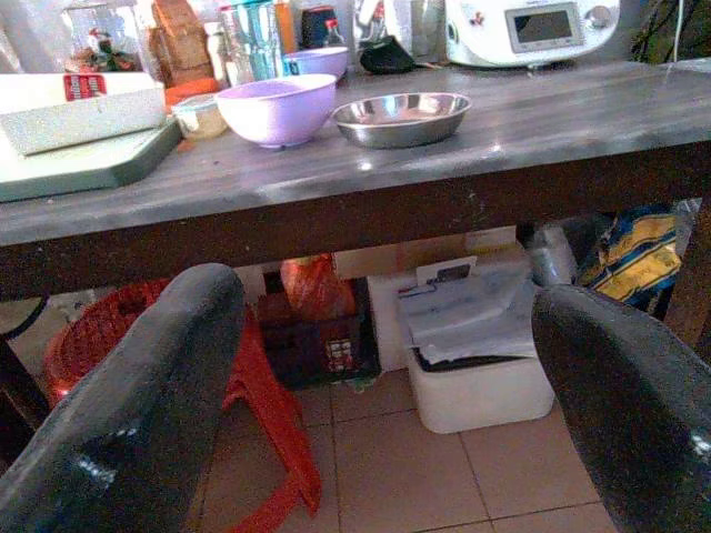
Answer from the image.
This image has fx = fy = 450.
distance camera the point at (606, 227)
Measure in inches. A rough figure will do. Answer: Somewhere near 38 in.
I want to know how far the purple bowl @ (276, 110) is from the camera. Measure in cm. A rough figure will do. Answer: I'd say 46 cm.
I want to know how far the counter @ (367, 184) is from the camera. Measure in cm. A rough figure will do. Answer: Roughly 41 cm from the viewpoint.
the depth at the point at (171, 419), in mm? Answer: 64 mm from the camera.
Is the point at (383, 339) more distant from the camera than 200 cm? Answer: No
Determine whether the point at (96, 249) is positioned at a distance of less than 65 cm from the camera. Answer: Yes
